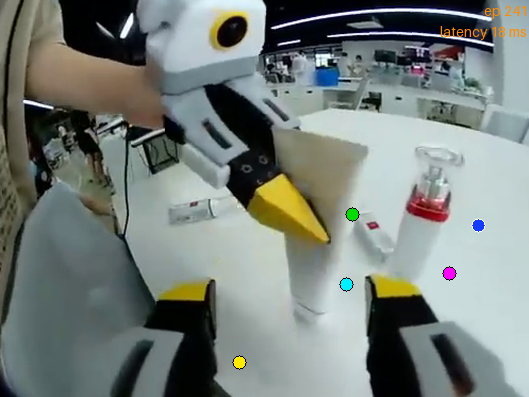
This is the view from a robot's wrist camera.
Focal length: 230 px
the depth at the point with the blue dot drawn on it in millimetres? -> 240 millimeters
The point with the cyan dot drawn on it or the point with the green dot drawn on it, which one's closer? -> the point with the green dot drawn on it
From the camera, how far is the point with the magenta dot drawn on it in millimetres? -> 199 millimeters
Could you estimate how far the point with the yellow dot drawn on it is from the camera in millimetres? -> 174 millimeters
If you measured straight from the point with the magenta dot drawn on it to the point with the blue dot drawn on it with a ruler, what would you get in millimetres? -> 137 millimeters
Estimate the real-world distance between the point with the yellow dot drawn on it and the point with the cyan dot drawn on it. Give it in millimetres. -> 148 millimeters
